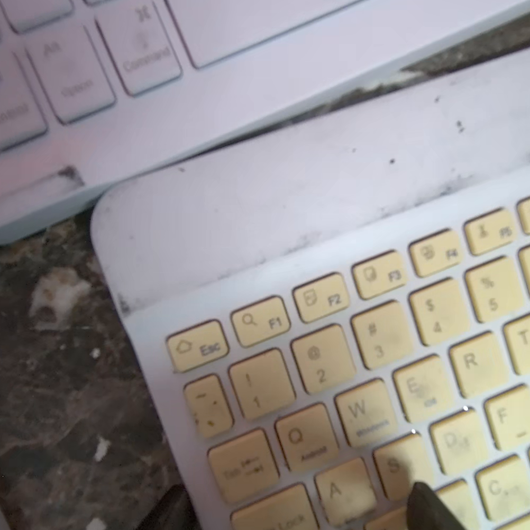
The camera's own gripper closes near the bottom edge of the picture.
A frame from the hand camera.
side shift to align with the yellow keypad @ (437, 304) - Right by 4 cm
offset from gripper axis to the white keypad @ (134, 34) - Left by 4 cm / up by 10 cm
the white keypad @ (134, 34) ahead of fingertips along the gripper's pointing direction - 4 cm
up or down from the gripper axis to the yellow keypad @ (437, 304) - Up
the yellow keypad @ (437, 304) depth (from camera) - 9 cm
